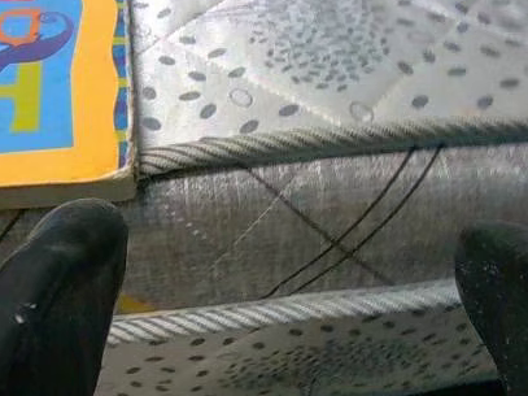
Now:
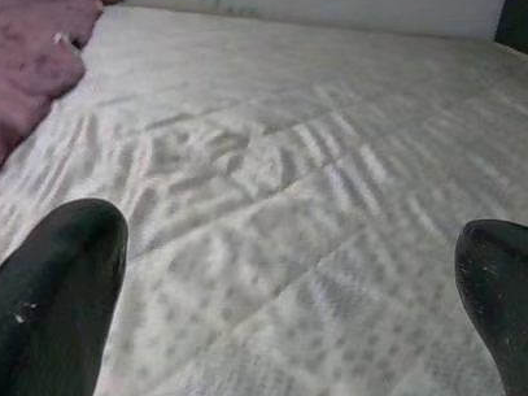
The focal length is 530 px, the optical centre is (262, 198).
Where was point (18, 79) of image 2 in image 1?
out of view
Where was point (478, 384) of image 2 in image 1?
out of view
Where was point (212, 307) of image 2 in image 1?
out of view
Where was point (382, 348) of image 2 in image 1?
out of view
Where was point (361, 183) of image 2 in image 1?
out of view
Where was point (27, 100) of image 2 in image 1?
out of view
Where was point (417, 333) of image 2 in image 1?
out of view
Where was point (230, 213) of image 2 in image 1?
out of view
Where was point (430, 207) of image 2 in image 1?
out of view
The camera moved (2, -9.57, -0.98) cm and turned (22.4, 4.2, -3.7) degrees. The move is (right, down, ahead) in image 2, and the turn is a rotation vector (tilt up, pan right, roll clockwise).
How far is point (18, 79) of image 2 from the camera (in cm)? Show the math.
In image 1: out of view, so can't triangulate
Estimated depth ≈ 65.5 cm
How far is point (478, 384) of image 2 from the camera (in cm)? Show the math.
In image 1: out of view, so can't triangulate
Estimated depth ≈ 31.5 cm
